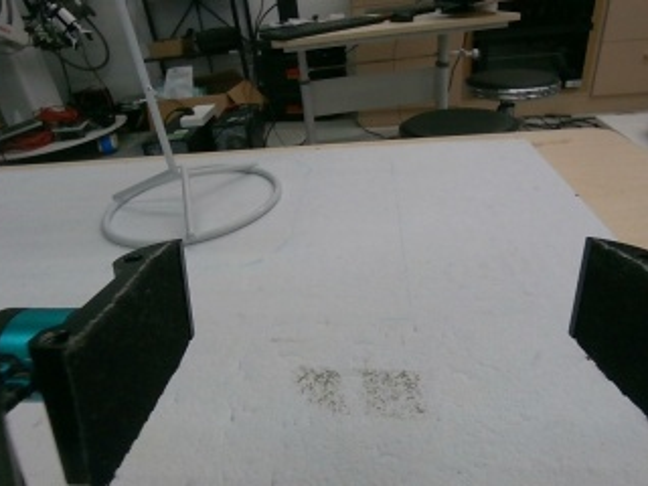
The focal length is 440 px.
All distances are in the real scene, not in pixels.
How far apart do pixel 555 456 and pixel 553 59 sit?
2.71m

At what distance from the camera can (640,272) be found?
8.0cm

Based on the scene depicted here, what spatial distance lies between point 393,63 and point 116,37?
182.9 centimetres

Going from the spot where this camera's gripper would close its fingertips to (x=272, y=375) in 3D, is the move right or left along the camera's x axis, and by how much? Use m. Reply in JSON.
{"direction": "left", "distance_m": 0.034}

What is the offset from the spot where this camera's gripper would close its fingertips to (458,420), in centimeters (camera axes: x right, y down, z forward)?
(3.9, 6.0, 5.0)

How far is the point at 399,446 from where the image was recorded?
15.6 cm

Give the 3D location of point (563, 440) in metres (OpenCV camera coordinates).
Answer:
(0.084, 0.069, 0.151)

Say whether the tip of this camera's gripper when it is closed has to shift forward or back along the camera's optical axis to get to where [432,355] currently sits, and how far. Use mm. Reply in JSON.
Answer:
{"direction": "forward", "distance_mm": 79}

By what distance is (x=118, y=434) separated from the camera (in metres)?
0.07

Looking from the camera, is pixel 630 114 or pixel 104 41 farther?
pixel 104 41

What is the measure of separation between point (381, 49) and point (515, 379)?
247.6 cm

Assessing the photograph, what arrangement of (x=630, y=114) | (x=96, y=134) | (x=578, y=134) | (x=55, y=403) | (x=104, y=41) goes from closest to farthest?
1. (x=55, y=403)
2. (x=578, y=134)
3. (x=630, y=114)
4. (x=96, y=134)
5. (x=104, y=41)

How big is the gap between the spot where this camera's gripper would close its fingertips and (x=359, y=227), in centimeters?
18.4

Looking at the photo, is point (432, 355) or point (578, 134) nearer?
point (432, 355)

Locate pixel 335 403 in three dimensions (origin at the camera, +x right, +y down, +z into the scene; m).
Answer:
(0.005, 0.064, 0.175)

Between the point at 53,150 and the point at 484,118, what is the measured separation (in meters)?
2.32

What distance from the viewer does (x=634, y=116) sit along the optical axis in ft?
7.39

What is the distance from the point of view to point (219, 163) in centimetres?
43.7

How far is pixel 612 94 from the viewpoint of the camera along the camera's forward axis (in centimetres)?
234.5

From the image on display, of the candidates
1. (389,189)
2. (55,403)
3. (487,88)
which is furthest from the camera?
(487,88)

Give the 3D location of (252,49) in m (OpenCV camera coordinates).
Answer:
(-0.449, -1.218, 2.771)

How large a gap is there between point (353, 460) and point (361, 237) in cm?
15.3

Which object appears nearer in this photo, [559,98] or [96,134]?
[559,98]

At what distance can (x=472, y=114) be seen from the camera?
1.24 metres

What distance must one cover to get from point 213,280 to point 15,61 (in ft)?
9.25

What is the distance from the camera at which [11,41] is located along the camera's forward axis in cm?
225.3

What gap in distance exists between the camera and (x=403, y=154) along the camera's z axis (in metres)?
0.40
